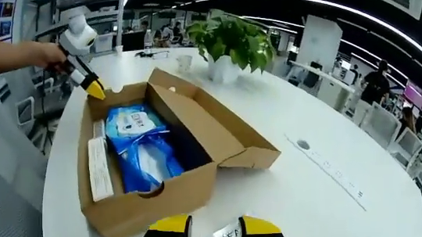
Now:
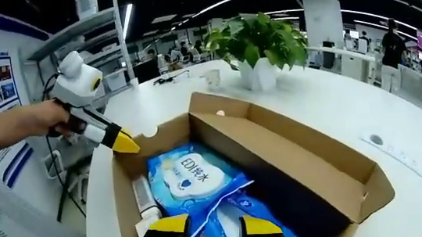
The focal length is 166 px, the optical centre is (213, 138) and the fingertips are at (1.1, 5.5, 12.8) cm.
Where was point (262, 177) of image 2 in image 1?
[177, 131]
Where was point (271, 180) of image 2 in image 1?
[181, 134]
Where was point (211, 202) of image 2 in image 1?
[137, 136]
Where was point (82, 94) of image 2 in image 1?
[78, 47]
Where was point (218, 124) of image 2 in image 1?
[164, 95]
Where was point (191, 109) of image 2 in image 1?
[150, 79]
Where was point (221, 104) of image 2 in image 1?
[175, 82]
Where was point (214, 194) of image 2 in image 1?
[141, 133]
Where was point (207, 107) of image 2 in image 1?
[163, 82]
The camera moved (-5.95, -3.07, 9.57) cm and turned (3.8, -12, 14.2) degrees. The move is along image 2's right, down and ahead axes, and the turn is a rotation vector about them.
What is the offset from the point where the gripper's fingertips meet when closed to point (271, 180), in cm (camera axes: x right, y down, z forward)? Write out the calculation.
In image 1: (181, 134)
Lens distortion: too large to triangulate
Depth ≈ 15.7 cm
Right of the camera ≈ 5.8 cm
Down from the camera ≈ 4.2 cm
From the fingertips = (right, down, depth) − fingertips = (5.8, 4.2, 15.7) − (1.1, 5.5, 12.8) = (4.7, -1.3, 2.9) cm
If I closed now, would that point be between the fingertips? no
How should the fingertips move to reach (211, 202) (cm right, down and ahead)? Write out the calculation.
In image 1: (137, 136)
Lens distortion: small
Without the rotation = (137, 136) rotated by (-3.8, 12, -14.2) degrees = (178, 160)
Shift in y = 160 − 202 = -42 px
Pixels from centre = 160 − 138 = 22 px
Depth = (focal length × move down − pixels from centre × move ahead) ÷ shift = (166 × (-3.07) − 22 × 9.57) ÷ (-42) = (-509.62 − 210.54) ÷ (-42) = -720.16 ÷ (-42) = 17.1 cm
Right of the camera ≈ -0.3 cm
Down from the camera ≈ 6.9 cm
From the fingertips = (right, down, depth) − fingertips = (-0.3, 6.9, 17.1) − (1.1, 5.5, 12.8) = (-1.4, 1.4, 4.3) cm
If I closed now, would that point be between the fingertips? no
